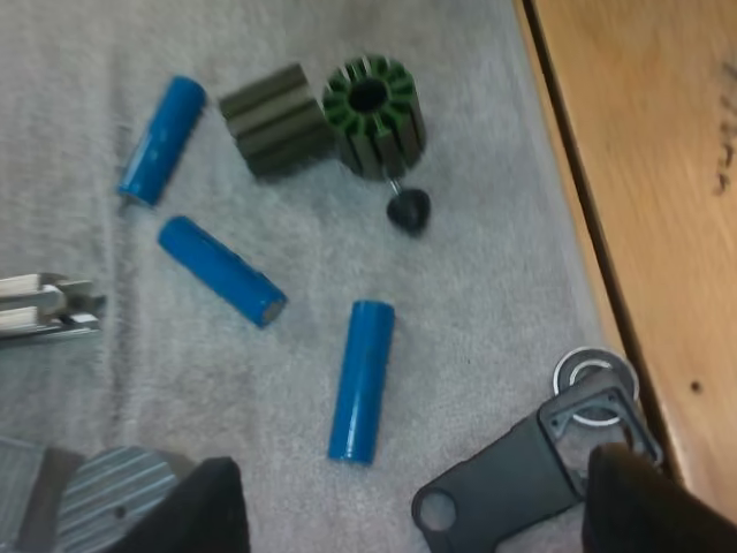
The smooth blue cylinder at pixel (152, 164) — real length (m)? No need to be exact.

0.07

Distance of the smooth blue cylinder at pixel (152, 164) from the lens (m)? No need to be exact.

0.33

